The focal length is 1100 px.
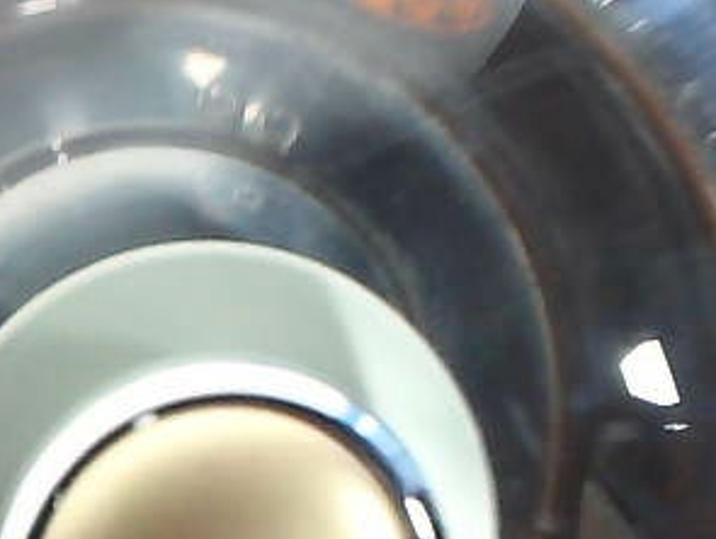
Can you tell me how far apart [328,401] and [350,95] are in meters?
0.160

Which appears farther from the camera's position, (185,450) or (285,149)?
(285,149)

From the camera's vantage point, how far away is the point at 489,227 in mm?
272

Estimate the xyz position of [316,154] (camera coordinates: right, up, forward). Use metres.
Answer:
(-0.010, 0.028, 0.266)

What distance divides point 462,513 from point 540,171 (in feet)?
0.411

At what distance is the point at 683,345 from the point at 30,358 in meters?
0.144

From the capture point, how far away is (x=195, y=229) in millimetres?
264

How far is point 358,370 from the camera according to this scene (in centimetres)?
12.3

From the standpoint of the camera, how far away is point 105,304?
12.2cm

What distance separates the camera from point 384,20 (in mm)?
180

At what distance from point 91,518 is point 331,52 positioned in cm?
16.9

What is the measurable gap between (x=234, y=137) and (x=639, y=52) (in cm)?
10.6

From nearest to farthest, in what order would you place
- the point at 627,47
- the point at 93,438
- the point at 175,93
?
the point at 93,438 < the point at 627,47 < the point at 175,93

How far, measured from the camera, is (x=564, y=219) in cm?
24.9

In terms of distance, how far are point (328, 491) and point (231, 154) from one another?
0.165 meters

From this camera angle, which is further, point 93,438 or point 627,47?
point 627,47

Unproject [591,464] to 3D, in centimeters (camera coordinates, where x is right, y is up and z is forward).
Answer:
(5.3, -4.5, 26.4)

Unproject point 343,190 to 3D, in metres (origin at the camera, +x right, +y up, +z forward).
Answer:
(-0.004, 0.019, 0.269)

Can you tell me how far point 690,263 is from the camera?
0.216m

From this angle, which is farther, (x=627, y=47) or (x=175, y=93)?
(x=175, y=93)

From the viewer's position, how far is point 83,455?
0.347 feet

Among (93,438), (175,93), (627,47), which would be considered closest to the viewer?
(93,438)

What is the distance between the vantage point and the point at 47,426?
0.378 feet
